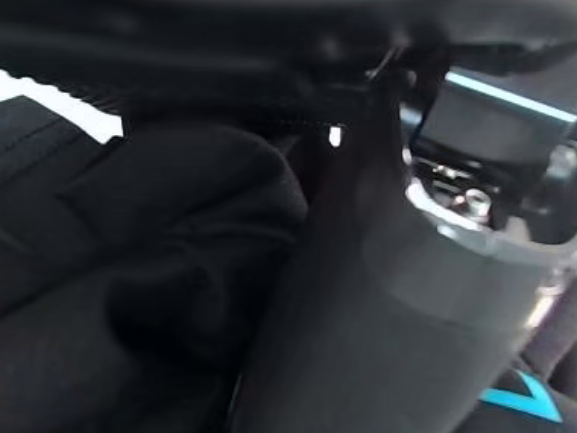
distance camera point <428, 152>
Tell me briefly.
6.3 centimeters, roughly.
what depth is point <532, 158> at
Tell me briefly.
Around 6.2 centimeters.
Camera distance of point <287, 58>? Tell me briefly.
Maybe 6.2 centimeters.
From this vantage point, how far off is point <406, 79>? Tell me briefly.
6.2 centimeters from the camera.
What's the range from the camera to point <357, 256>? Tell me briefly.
Looks like 6.2 centimeters.
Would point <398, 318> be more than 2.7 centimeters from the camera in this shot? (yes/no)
Yes
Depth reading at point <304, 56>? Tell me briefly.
The camera is 6.1 centimeters from point <304, 56>.
